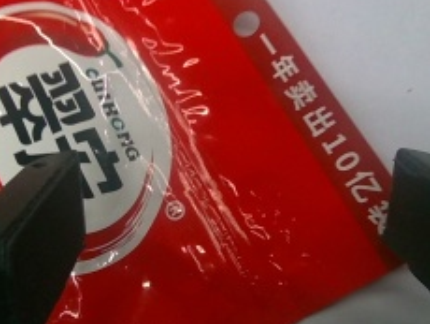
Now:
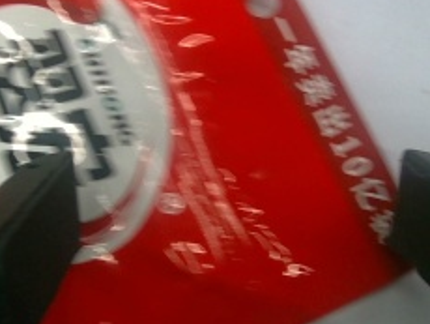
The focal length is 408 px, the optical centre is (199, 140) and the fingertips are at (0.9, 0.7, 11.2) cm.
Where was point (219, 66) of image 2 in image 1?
[211, 84]
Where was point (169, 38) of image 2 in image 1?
[164, 64]
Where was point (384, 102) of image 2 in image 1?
[371, 102]
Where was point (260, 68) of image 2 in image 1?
[250, 81]
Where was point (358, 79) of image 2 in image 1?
[343, 83]
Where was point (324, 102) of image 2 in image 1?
[311, 105]
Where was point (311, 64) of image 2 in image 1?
[296, 72]
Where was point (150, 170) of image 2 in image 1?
[154, 181]
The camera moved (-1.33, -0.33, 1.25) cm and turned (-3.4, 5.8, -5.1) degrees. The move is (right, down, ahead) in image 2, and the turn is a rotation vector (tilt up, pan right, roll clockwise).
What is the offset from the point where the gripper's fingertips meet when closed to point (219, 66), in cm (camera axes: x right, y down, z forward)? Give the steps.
Match in image 1: (211, 84)
Lens distortion: small
Without the rotation = (211, 84) rotated by (3.4, -5.8, 5.1) degrees = (176, 58)
Parallax in x = 176 - 219 = -43 px
Pixels from centre = 176 - 199 = -23 px
Depth = (focal length * move right - pixels from centre * move ahead) / parallax = (408 * (-1.33) - (-23) * 1.25) / (-43) = (-542.64 - (-28.75)) / (-43) = -513.89 / (-43) = 12.0 cm
Right of the camera = (x - centre x) * depth / focal length = (219 - 199) * 12.0 / 408 = 0.6 cm
Down from the camera = (y - centre y) * depth / focal length = (66 - 140) * 12.0 / 408 = -2.2 cm
From the fingertips = (right, down, depth) - fingertips = (0.6, -2.2, 12.0) - (0.9, 0.7, 11.2) = (-0.3, -2.9, 0.8) cm
Between the fingers? no
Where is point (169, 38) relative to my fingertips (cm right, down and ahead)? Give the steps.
Match in image 1: (164, 64)
Lens distortion: small
Without the rotation = (164, 64) rotated by (3.4, -5.8, 5.1) degrees = (129, 33)
Parallax in x = 129 - 169 = -40 px
Pixels from centre = 129 - 199 = -70 px
Depth = (focal length * move right - pixels from centre * move ahead) / parallax = (408 * (-1.33) - (-70) * 1.25) / (-40) = (-542.64 - (-87.5)) / (-40) = -455.14 / (-40) = 11.4 cm
Right of the camera = (x - centre x) * depth / focal length = (169 - 199) * 11.4 / 408 = -0.8 cm
Down from the camera = (y - centre y) * depth / focal length = (38 - 140) * 11.4 / 408 = -2.9 cm
From the fingertips = (right, down, depth) - fingertips = (-0.8, -2.9, 11.4) - (0.9, 0.7, 11.2) = (-1.7, -3.6, 0.2) cm
Between the fingers? no
